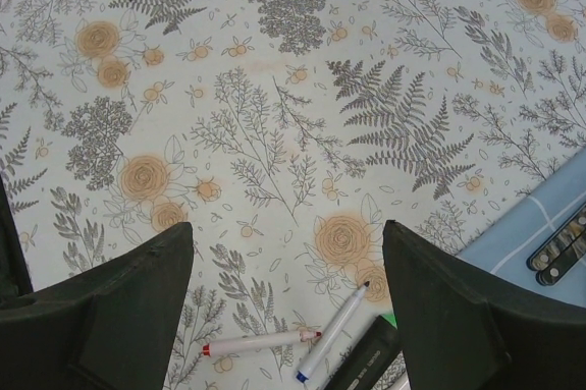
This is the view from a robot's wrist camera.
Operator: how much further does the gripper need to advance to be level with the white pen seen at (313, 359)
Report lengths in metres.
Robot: 0.005m
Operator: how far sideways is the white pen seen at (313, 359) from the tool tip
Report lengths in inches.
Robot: right by 0.7in
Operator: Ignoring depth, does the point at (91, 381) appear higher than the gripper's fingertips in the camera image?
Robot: no
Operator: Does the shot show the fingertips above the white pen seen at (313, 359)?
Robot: yes
